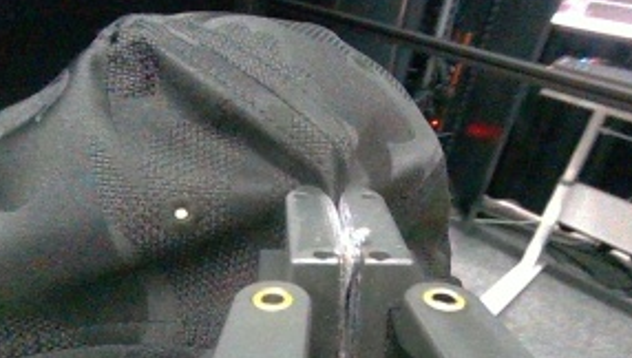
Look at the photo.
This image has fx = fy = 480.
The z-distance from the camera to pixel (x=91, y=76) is 0.136 m.
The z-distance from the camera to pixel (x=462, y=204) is 1.970 m.
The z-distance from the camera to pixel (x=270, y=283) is 0.077 m.
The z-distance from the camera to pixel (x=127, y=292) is 0.118 m.
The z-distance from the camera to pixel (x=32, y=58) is 1.102 m.
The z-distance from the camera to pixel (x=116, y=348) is 0.117 m.
